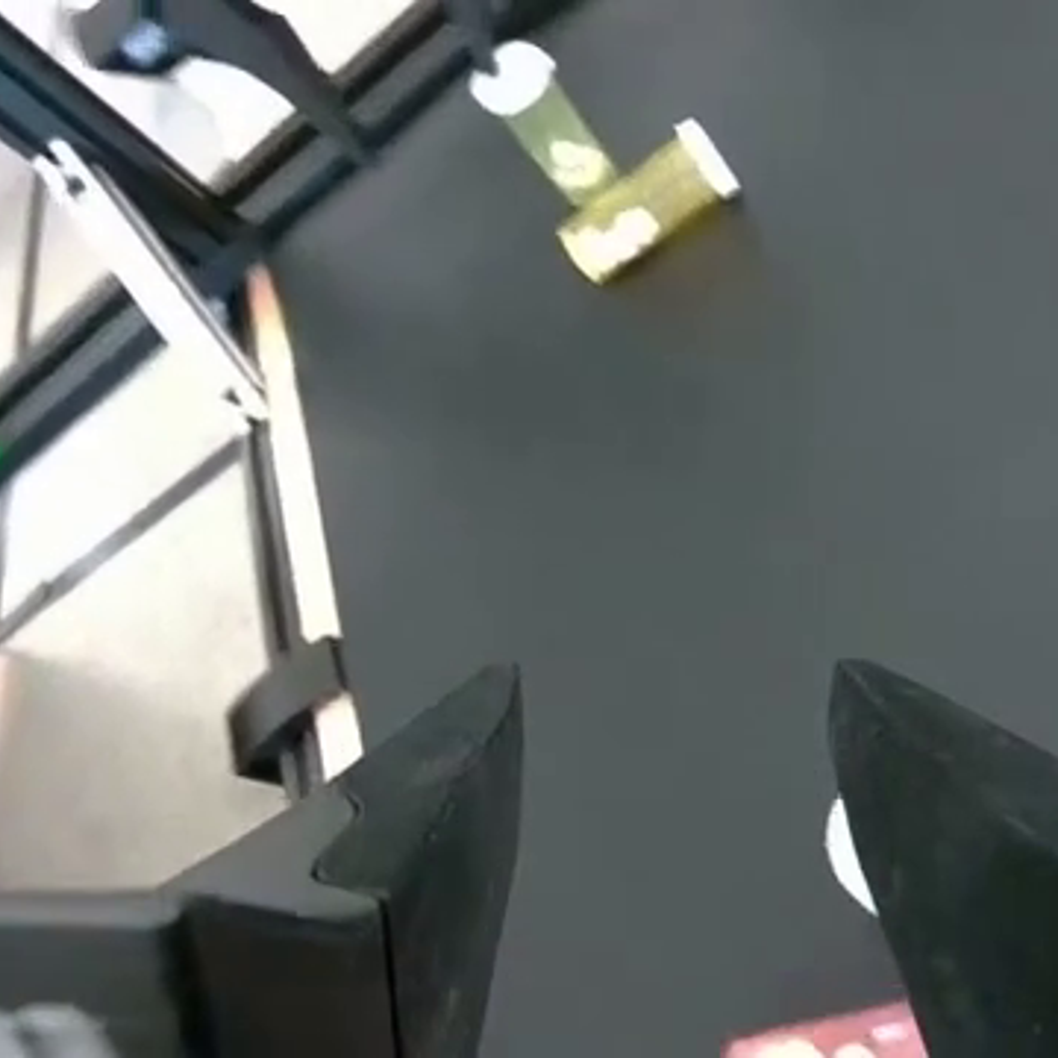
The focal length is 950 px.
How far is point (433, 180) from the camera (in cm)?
44.8
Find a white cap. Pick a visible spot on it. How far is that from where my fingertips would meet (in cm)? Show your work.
Where the fingertips would meet: at (675, 697), depth: about 10.9 cm
White cap: at (504, 89), depth: about 34.2 cm
Ahead = object depth - fingertip depth = 34.2 - 10.9 = 23.3 cm
Right of the fingertips: about -3.9 cm
Down from the fingertips: about -17.9 cm
Distance = sqrt(ahead^2 + right^2 + down^2) = sqrt(23.3^2 + (-3.9)^2 + (-17.9)^2) = 29.6 cm
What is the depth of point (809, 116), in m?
0.34
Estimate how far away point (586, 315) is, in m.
0.35
